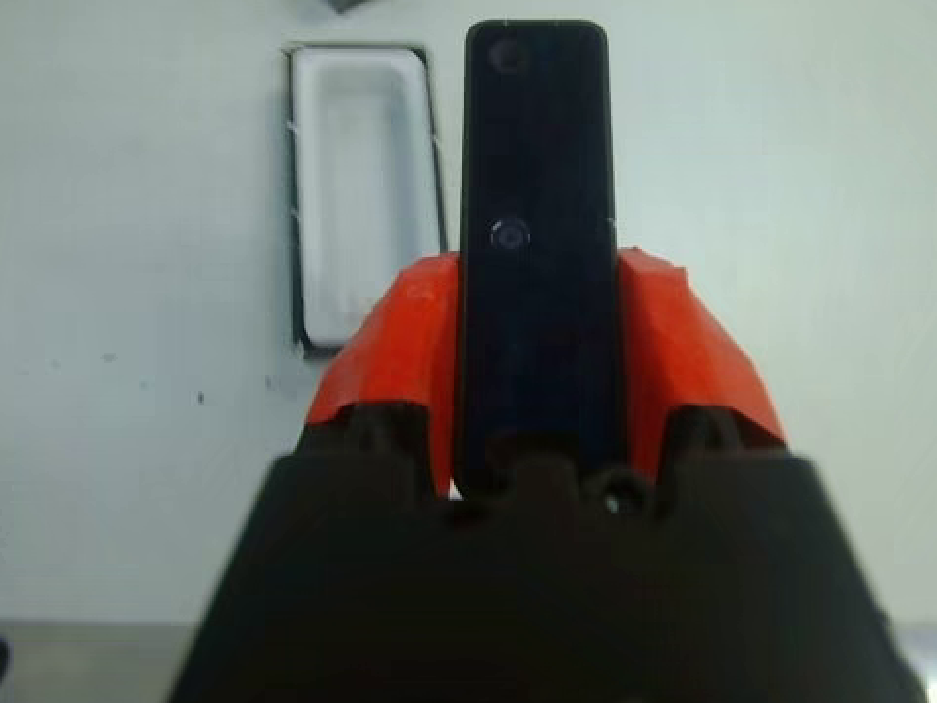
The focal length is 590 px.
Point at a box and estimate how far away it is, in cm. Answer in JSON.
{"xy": [362, 193], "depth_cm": 20.8}
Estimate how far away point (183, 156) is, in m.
0.206
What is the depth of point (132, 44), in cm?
21.3
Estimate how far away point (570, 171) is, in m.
0.111
